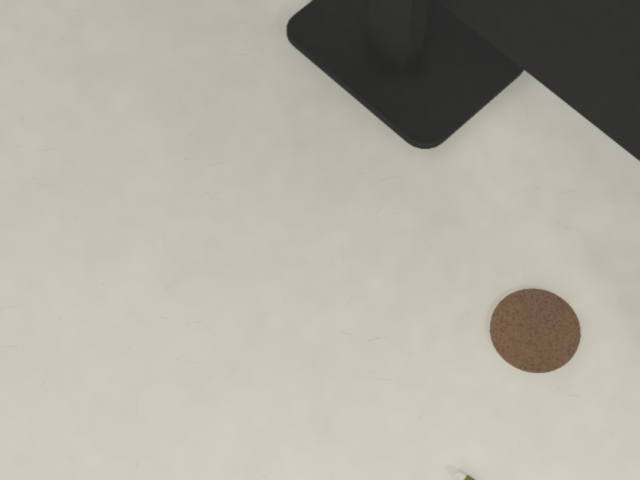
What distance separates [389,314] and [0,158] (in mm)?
429

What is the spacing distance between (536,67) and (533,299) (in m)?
0.221

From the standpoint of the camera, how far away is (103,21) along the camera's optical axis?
142.5 cm

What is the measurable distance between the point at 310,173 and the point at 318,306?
14.8 centimetres

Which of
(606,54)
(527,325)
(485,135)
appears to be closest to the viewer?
(606,54)

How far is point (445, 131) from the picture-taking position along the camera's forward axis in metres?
1.349

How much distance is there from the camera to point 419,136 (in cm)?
134.7

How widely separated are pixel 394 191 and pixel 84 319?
332 mm

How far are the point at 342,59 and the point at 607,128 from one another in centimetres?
31.2

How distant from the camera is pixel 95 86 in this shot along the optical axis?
4.548ft

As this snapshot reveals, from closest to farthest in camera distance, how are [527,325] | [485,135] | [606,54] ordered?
[606,54] < [527,325] < [485,135]

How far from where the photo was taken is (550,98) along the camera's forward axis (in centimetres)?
138.0

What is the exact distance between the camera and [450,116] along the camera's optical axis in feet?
4.455

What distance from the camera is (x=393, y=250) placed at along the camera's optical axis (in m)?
1.298

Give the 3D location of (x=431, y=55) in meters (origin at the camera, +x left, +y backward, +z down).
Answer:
(-0.118, -1.393, -0.195)

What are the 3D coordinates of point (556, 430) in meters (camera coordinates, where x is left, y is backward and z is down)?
(-0.217, -1.213, 0.175)

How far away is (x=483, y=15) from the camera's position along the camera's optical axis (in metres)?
1.244

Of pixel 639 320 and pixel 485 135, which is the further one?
pixel 485 135

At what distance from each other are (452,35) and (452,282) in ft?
0.940

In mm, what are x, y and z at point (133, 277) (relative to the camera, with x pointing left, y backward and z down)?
(181, -1284, 36)

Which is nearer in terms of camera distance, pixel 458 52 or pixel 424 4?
pixel 424 4

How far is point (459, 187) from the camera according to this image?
133.1 centimetres
